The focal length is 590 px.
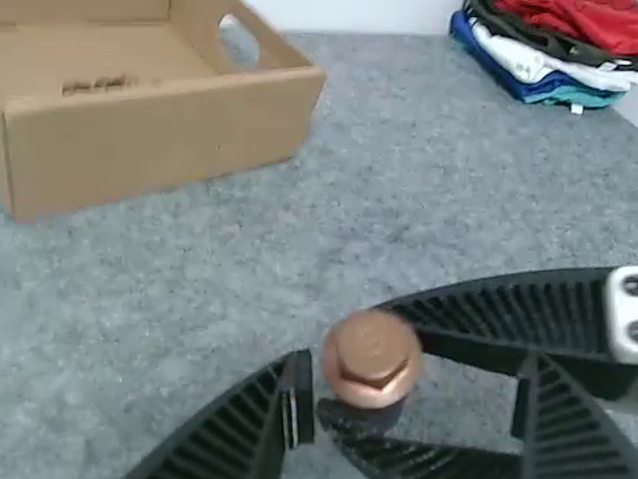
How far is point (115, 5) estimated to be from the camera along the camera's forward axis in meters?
0.470

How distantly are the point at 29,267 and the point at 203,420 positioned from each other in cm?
22.7

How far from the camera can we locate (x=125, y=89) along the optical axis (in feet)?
1.011

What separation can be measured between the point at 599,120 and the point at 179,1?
0.448 meters

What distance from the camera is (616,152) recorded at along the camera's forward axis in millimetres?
599

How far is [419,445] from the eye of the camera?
12.9 centimetres

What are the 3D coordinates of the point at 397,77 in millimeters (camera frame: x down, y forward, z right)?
(-155, 575, 75)

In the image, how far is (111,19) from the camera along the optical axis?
475mm

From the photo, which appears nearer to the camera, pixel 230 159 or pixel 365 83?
pixel 230 159

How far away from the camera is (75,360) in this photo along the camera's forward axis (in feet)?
0.877

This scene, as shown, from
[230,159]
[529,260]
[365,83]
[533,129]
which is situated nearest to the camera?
[230,159]

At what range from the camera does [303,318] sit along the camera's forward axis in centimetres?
32.1

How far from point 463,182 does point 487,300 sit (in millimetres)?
344

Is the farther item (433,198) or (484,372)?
(433,198)

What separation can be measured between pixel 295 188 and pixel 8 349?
200mm

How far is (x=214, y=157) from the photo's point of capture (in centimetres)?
37.2

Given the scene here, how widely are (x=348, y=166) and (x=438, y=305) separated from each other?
300 mm

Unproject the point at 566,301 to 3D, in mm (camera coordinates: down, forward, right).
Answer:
(14, 131, 56)

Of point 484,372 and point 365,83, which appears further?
point 365,83

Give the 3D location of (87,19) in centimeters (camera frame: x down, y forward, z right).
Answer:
(-16.4, 46.4, -17.2)

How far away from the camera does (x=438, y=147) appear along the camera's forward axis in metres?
0.499

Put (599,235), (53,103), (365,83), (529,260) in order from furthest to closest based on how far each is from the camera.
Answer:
(365,83)
(599,235)
(529,260)
(53,103)

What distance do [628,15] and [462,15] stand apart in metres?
0.173
